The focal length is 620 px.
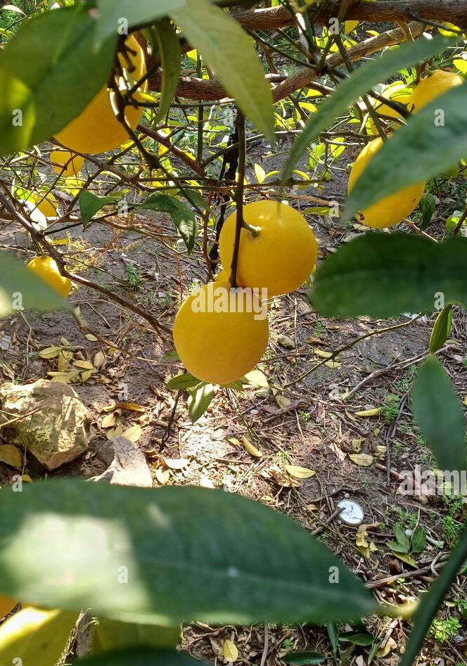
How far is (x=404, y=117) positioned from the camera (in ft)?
2.07

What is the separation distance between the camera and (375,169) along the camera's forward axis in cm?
22

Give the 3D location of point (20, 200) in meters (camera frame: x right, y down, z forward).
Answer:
(-0.50, -0.31, 1.46)

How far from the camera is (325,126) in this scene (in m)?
0.30

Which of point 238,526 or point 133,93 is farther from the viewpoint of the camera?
point 133,93

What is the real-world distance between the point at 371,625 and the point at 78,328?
1.22 m

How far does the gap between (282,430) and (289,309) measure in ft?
1.81

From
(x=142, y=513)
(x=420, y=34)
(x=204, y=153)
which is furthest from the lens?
(x=204, y=153)

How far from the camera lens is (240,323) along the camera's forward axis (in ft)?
1.94

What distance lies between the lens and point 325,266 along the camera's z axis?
29 cm

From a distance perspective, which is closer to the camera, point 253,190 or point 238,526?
point 238,526

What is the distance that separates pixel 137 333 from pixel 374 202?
1820mm

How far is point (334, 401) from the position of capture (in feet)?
6.29

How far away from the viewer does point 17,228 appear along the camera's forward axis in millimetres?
2117

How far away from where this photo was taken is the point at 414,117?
23 cm

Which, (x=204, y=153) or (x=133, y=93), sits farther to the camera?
(x=204, y=153)

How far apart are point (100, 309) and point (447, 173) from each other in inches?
56.0

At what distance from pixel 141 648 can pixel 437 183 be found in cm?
208

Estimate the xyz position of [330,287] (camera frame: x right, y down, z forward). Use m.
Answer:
(0.05, -0.02, 0.29)

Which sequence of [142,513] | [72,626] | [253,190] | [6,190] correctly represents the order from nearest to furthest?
1. [142,513]
2. [72,626]
3. [6,190]
4. [253,190]

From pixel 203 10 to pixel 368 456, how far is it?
1.62m

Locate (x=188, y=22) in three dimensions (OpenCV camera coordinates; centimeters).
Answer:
(-2, -14, 27)

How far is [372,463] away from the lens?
5.78 feet
